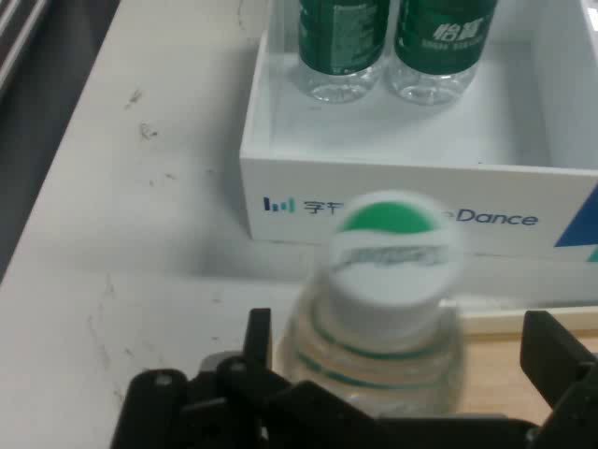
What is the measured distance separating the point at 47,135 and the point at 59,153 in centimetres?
40.2

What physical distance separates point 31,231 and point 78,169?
5.2cm

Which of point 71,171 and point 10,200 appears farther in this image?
point 10,200

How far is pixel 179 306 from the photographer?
0.322 metres

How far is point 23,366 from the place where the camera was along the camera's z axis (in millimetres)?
304

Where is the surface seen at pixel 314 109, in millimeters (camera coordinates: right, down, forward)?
(11, -81, 403)

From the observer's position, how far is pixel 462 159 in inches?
14.77

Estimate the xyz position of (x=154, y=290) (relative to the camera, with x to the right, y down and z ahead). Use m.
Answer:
(-0.084, 0.039, 0.328)

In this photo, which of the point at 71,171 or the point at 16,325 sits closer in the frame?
the point at 16,325

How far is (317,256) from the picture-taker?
335mm

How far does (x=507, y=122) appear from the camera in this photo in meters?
0.392

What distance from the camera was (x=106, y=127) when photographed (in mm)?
400

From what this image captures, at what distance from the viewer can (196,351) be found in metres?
0.307

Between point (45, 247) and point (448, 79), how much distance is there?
0.278 meters

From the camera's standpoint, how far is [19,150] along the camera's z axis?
67.6 cm

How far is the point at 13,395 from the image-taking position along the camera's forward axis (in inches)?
11.62

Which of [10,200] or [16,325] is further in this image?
[10,200]

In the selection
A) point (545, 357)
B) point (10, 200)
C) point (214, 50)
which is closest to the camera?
point (545, 357)

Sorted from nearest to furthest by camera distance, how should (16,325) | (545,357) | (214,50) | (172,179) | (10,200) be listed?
(545,357) → (16,325) → (172,179) → (214,50) → (10,200)

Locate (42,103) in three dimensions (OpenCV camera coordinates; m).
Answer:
(-0.328, -0.154, 0.729)

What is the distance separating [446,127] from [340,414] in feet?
1.040

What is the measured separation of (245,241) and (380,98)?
0.150 m

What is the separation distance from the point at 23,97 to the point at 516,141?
0.569 metres
